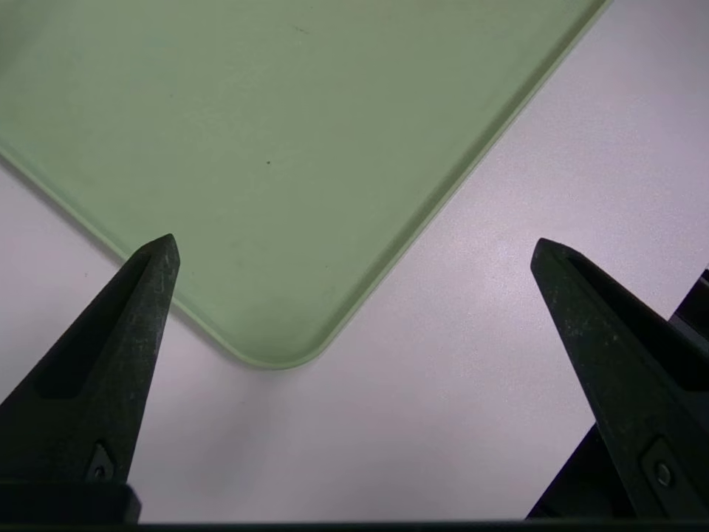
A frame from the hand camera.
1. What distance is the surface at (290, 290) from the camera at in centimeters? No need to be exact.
25 cm
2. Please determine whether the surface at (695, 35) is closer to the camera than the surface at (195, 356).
No
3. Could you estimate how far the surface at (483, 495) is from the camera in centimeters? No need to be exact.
26 cm
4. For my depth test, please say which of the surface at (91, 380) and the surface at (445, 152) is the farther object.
The surface at (445, 152)
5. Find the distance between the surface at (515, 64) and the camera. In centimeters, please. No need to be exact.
29 cm
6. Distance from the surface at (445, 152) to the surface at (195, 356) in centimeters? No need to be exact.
18 cm
